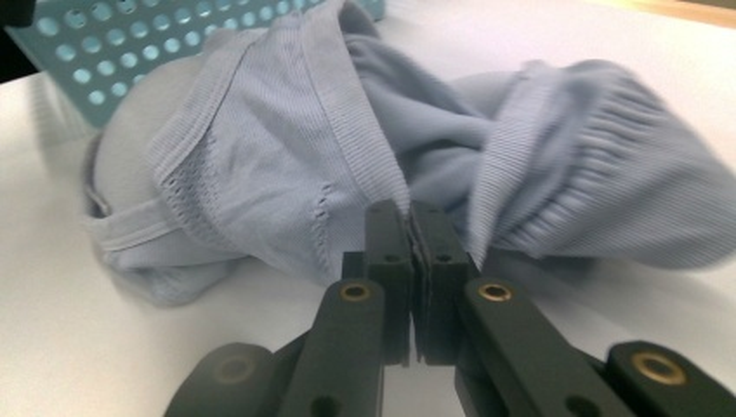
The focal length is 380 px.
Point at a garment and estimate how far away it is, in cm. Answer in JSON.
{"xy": [287, 164], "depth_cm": 10.6}
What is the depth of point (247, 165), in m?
0.120
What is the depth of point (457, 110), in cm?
12.4
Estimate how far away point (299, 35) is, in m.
0.109
